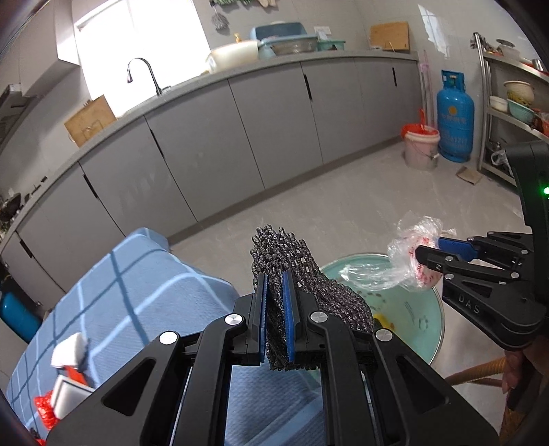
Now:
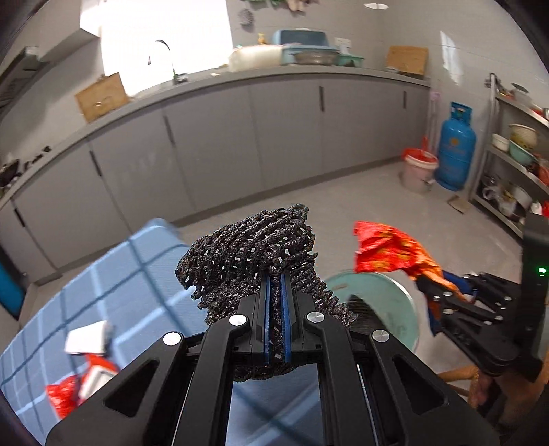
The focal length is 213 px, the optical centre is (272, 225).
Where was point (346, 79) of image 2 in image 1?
[330, 63]
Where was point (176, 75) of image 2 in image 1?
[159, 90]
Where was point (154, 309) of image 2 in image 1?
[124, 318]
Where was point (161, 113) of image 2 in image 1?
[147, 126]
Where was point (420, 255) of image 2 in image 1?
moved
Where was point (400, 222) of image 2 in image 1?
[411, 202]
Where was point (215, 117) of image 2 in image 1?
[201, 122]
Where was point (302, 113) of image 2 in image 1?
[290, 105]
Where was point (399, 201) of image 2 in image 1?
[407, 180]
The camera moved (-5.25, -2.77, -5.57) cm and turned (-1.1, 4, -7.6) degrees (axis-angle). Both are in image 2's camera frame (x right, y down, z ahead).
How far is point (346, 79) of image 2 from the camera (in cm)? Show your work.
Same point in image 1: (330, 63)
Lens distortion: too large to triangulate
Depth ≈ 97.4 cm
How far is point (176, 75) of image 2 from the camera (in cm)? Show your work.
Same point in image 1: (159, 90)
Lens distortion: too large to triangulate
Depth ≈ 99.1 cm
